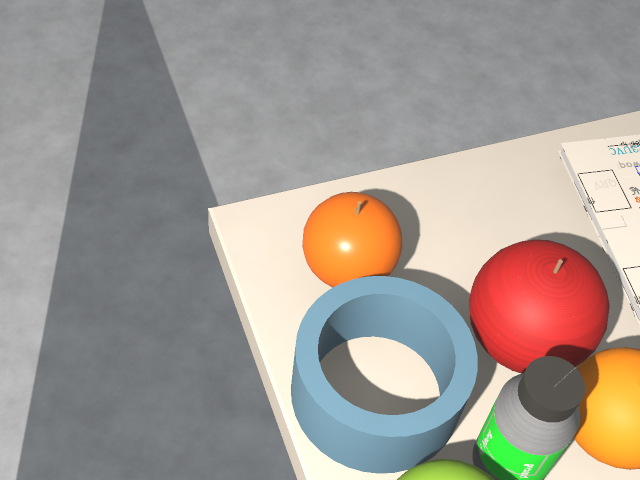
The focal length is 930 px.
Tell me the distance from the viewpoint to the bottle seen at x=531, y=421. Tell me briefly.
Roughly 18.2 inches from the viewpoint.
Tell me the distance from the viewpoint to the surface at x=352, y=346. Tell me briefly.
Roughly 22.3 inches from the viewpoint.
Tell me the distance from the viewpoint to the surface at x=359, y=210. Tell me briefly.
Roughly 21.7 inches from the viewpoint.
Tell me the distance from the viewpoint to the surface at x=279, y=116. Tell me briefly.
Roughly 69.9 inches from the viewpoint.
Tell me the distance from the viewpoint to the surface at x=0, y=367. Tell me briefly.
Roughly 55.8 inches from the viewpoint.
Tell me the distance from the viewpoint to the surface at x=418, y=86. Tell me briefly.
Roughly 73.0 inches from the viewpoint.
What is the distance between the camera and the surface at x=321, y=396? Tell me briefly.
19.4 inches.
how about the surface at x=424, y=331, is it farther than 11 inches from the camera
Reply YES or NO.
YES.
